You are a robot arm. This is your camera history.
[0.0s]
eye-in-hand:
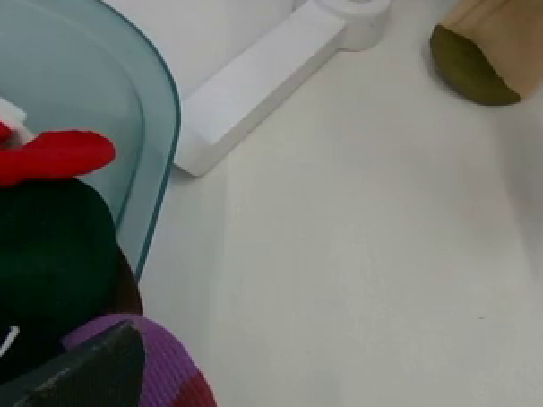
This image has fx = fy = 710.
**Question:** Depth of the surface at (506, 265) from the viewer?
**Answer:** Approx. 13.9 inches.

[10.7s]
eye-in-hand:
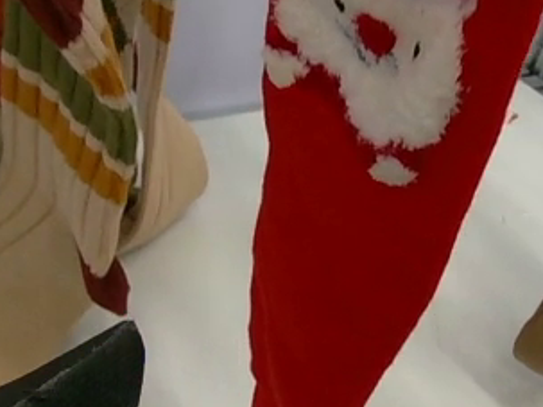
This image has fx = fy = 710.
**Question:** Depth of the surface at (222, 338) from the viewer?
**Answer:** Approx. 15.4 inches.

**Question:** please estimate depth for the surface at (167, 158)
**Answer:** Approx. 16.4 inches.

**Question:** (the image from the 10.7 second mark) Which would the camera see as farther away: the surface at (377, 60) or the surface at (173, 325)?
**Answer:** The surface at (173, 325).

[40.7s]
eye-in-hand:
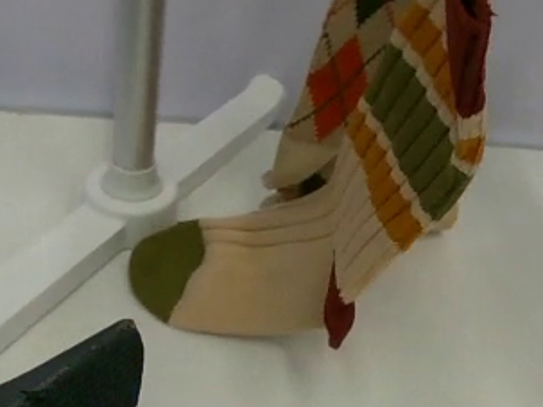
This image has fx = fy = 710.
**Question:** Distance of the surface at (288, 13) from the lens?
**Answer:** Approx. 21.6 inches.

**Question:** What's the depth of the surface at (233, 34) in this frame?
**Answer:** Approx. 21.9 inches.

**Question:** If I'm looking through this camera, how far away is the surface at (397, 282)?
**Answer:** Approx. 17.6 inches.

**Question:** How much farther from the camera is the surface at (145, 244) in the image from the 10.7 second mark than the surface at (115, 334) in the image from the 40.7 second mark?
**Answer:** 11.9 inches.

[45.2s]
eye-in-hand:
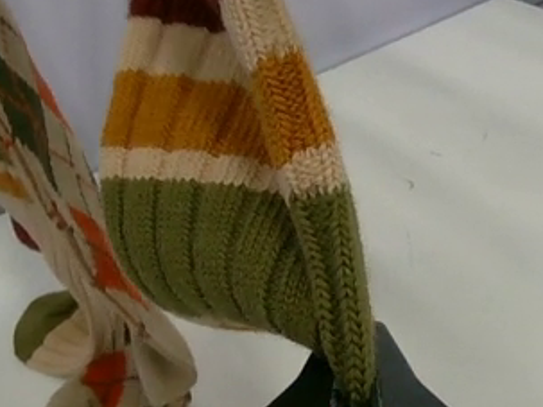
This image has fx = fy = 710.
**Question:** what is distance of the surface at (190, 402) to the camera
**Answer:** Approx. 15.0 inches.

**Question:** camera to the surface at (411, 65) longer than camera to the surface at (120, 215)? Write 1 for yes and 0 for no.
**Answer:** 1

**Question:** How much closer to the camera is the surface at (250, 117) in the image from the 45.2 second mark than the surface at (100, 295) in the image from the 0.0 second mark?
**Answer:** 3.7 inches.

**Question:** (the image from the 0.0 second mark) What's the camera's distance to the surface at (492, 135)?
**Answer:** Approx. 16.4 inches.

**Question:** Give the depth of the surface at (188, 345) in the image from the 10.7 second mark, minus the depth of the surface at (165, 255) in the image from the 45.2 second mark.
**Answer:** 10.0 inches.

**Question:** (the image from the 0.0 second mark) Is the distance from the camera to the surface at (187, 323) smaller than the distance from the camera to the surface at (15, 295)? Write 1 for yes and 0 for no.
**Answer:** 0

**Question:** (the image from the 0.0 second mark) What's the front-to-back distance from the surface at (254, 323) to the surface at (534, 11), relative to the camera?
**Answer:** Approx. 4.8 inches.

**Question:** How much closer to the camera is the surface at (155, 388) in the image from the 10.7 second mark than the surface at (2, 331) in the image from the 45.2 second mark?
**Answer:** 4.2 inches.

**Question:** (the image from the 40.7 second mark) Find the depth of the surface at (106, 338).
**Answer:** Approx. 5.4 inches.

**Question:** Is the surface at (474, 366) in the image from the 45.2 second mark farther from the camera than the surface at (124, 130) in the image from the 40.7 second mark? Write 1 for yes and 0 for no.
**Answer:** 0

